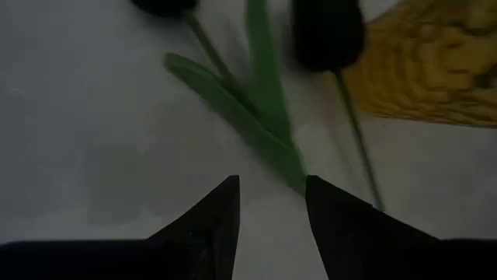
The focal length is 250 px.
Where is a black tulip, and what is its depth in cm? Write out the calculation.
Pixel: (328, 22)
Opposite edges: (293, 35), (364, 35)
Size in pixels = 364 - 293 = 71 px
Actual size ≈ 3.2 cm
Depth = focal length · actual size / size in pixels = 250 · 3.2 / 71 = 11.3 cm
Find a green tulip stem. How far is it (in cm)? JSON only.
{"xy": [344, 92], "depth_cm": 13.5}
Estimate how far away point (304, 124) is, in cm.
14.9
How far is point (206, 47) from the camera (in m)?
0.13
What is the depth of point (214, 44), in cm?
13.2
